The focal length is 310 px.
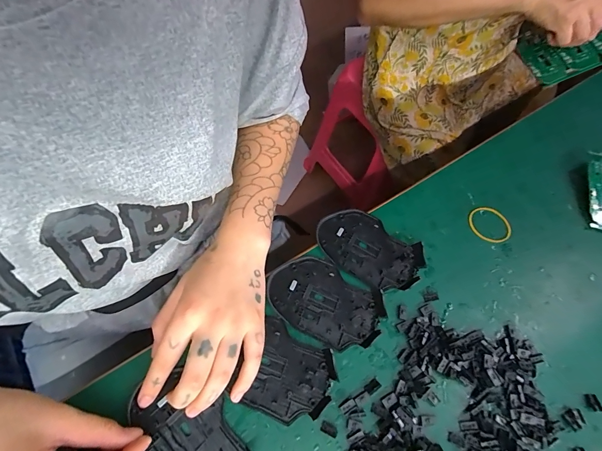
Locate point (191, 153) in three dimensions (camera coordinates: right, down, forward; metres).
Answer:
(-0.076, -0.050, 0.215)

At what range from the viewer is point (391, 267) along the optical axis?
1.089 ft

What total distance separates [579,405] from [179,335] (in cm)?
36.3

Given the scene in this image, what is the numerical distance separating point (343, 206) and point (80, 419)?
45.18 inches

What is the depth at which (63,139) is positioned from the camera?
16.2cm

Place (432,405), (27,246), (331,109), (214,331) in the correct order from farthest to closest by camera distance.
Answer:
(331,109) > (432,405) > (214,331) > (27,246)

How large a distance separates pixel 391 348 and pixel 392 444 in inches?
3.00

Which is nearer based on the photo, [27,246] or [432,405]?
[27,246]

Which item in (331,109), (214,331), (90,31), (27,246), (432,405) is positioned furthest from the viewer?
(331,109)

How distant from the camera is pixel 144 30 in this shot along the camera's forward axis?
0.16m

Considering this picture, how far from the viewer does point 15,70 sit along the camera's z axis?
0.426 ft

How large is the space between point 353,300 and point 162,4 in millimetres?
276

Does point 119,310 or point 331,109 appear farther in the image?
point 331,109

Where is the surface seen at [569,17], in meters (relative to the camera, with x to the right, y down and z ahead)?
(0.370, -0.287, 0.425)

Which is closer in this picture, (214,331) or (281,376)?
(214,331)

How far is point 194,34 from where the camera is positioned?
0.589ft

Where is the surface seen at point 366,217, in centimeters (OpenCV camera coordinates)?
(7.6, -0.9, 35.5)

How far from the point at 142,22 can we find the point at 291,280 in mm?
238

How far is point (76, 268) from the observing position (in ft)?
0.71

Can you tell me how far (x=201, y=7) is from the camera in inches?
6.93

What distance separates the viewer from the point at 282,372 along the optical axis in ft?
0.92

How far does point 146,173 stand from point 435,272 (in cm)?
29.0

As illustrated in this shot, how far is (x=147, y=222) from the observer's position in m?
0.22
